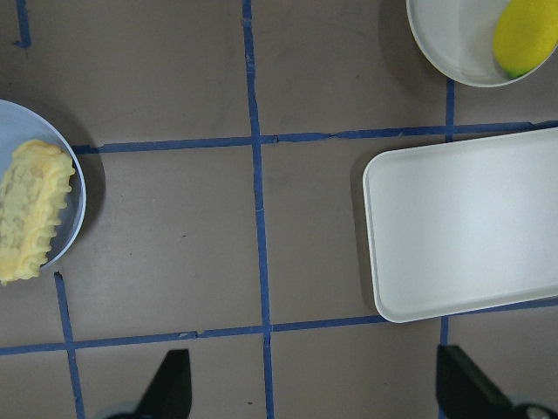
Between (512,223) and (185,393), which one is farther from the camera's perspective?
(512,223)

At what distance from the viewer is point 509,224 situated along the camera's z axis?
0.519 metres

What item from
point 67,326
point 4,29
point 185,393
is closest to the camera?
point 185,393

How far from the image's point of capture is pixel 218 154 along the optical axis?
0.476m

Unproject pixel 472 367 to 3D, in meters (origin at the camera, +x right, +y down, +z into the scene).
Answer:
(0.059, 0.050, 0.126)

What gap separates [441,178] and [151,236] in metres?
0.363

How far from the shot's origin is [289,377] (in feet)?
1.743

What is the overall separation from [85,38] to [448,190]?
0.460 meters

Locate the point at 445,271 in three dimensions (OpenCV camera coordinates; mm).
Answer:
(208, 83, 522)

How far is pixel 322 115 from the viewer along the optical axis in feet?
1.568

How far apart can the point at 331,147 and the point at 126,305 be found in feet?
1.039

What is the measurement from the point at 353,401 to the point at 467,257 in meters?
0.246

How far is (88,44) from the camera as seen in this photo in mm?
444

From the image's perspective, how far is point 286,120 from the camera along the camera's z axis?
475mm

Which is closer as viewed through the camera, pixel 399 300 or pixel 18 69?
pixel 18 69

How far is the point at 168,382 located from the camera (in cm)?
12.1

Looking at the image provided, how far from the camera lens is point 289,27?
1.503 ft

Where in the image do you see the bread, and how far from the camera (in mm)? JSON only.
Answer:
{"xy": [30, 210], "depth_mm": 420}
